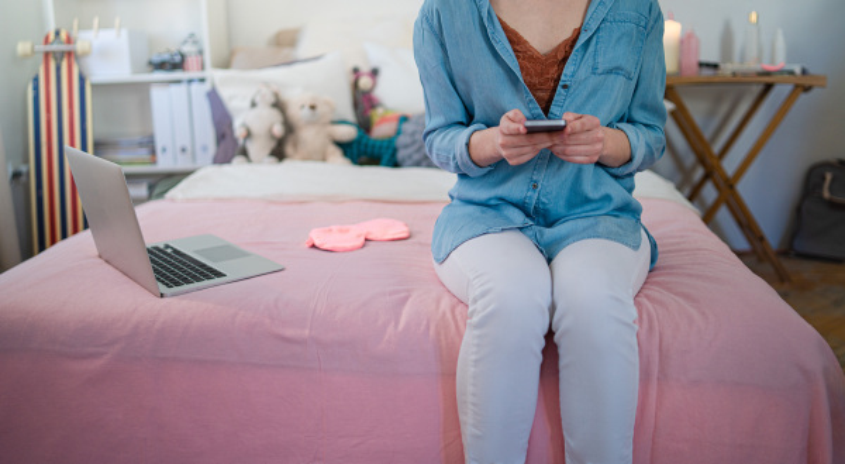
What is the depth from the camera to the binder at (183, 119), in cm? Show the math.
Opposite edges: (178, 83), (185, 166)
True size across the view ≈ 31.7 cm
Size in the image = √((185 - 178)² + (166 - 83)²) = 83 px
Focal length ≈ 700 px
Depth = focal length · true size / size in the image = 700 · 31.7 / 83 = 267.3 cm
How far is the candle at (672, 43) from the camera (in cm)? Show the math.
Opposite edges: (671, 13), (667, 73)
True size across the view ≈ 21.9 cm
Size in the image = √((671 - 667)² + (73 - 13)²) = 60 px
Depth = focal length · true size / size in the image = 700 · 21.9 / 60 = 255.5 cm
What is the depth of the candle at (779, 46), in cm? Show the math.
Opposite edges: (779, 28), (779, 64)
True size across the view ≈ 13.2 cm
Size in the image = 64 - 28 = 36 px
Depth = focal length · true size / size in the image = 700 · 13.2 / 36 = 256.7 cm
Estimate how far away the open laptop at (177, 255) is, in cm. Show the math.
Opposite edges: (64, 148), (270, 273)
True size across the view ≈ 43.7 cm
Size in the image = √((270 - 64)² + (273 - 148)²) = 241 px
Depth = focal length · true size / size in the image = 700 · 43.7 / 241 = 126.9 cm
